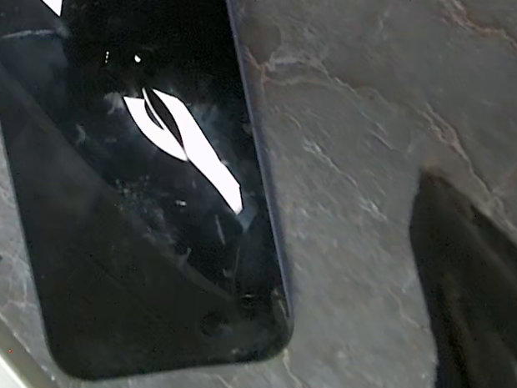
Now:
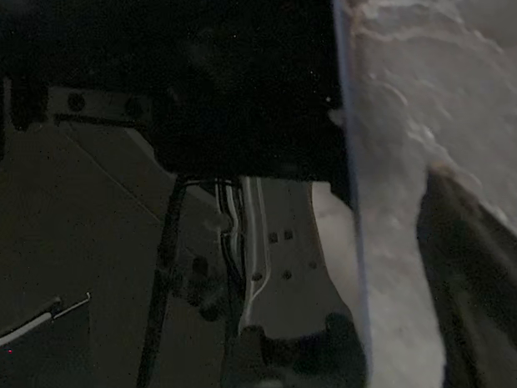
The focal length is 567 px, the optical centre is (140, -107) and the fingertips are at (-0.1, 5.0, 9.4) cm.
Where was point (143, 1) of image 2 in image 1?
[135, 62]
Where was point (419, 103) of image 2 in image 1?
[308, 126]
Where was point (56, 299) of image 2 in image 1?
[92, 274]
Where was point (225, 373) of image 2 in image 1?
[198, 319]
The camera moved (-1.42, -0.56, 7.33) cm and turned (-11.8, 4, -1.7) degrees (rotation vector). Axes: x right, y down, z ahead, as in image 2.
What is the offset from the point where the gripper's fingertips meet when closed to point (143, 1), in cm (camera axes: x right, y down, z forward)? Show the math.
Same point in image 1: (135, 62)
Lens distortion: small, but non-square pixels can throw off triangulation
Depth by eye ≈ 9.3 cm
Right of the camera = (x − centre x) × depth / focal length = (143 − 140) × 9.3 / 567 = 0.0 cm
Down from the camera = (y − centre y) × depth / focal length = (1 − (-107)) × 9.3 / 567 = 1.8 cm
From the fingertips = (right, down, depth) − fingertips = (0.0, 1.8, 9.3) − (-0.1, 5.0, 9.4) = (0.1, -3.2, -0.1) cm
Between the fingers? no
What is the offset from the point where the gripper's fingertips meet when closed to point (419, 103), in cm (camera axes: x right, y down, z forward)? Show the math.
Same point in image 1: (308, 126)
Lens distortion: small
Without the rotation = (308, 126) rotated by (11.8, -4, 1.7) degrees = (252, 0)
Disparity in x = 252 − 419 = -167 px
Pixels from centre = 252 − 140 = 112 px
Depth = (focal length × move right − pixels from centre × move ahead) / disparity = (567 × (-1.42) − 112 × 7.33) / (-167) = (-805.14 − 820.96) / (-167) = -1626.1 / (-167) = 9.7 cm
Right of the camera ≈ 4.8 cm
Down from the camera ≈ 3.4 cm
From the fingertips = (right, down, depth) − fingertips = (4.8, 3.4, 9.7) − (-0.1, 5.0, 9.4) = (4.9, -1.6, 0.3) cm
Between the fingers? maybe
